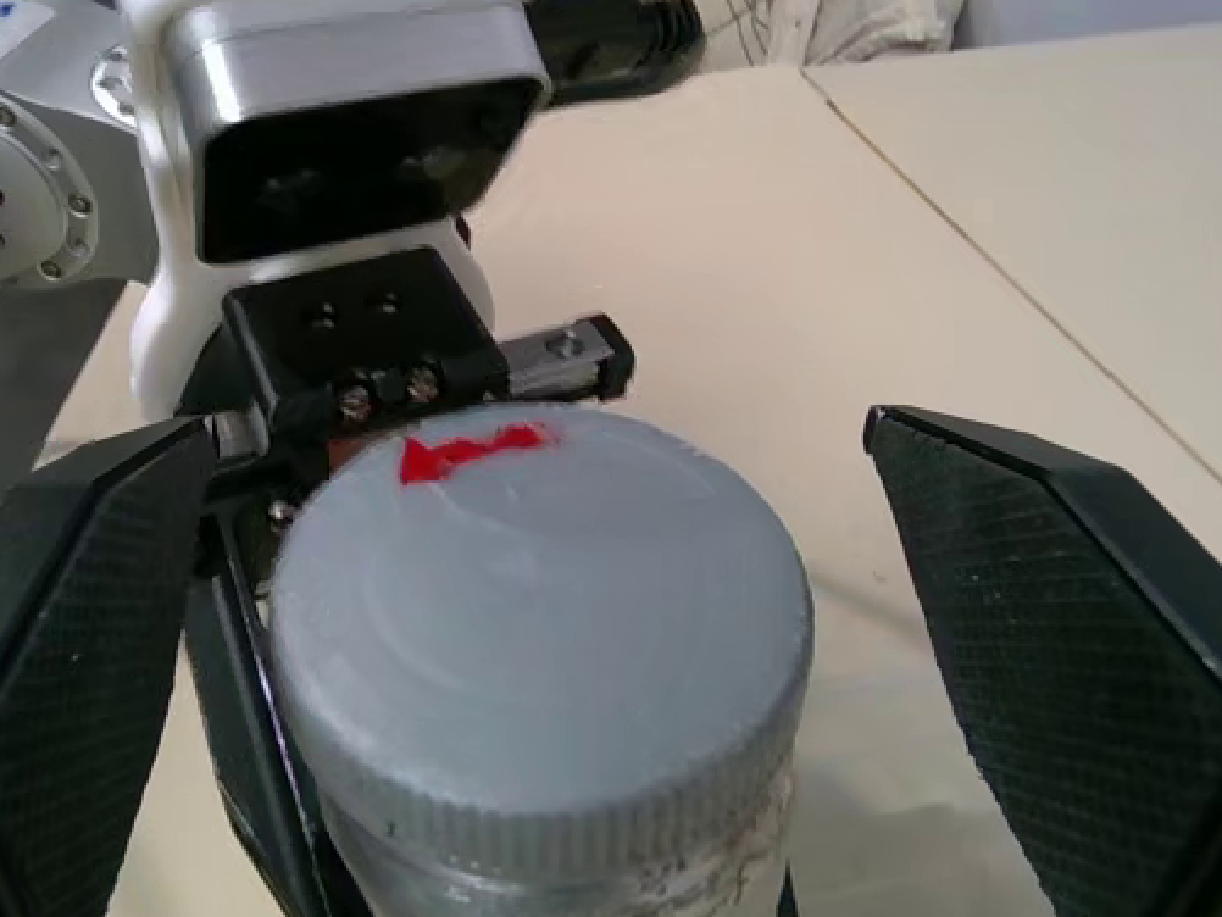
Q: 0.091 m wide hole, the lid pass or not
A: Yes.
